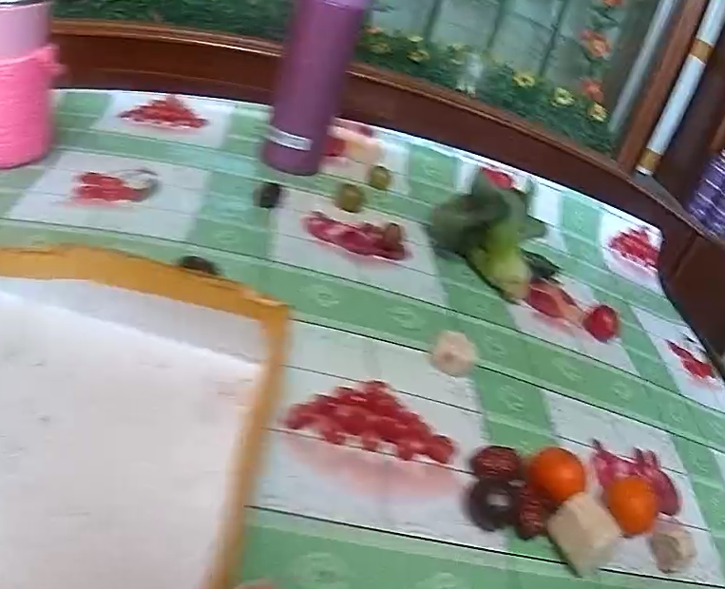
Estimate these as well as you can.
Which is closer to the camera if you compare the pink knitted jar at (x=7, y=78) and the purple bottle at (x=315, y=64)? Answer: pink knitted jar
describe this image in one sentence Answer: A slightly blurry view of a table with a green and white fruit-print cover, holding a yellow-edged white tray or box, scattered small food-like items, a leafy green bunch, and pink and purple containers near a window.
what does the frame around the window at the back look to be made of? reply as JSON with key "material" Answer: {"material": "wood"}
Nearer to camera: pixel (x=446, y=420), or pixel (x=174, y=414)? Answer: pixel (x=174, y=414)
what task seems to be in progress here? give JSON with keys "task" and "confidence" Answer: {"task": "possibly picking up the scattered food-like items and putting them in the tray, but no grasp is visible", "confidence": "low"}
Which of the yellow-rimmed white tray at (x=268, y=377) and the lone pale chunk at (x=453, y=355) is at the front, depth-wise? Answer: yellow-rimmed white tray
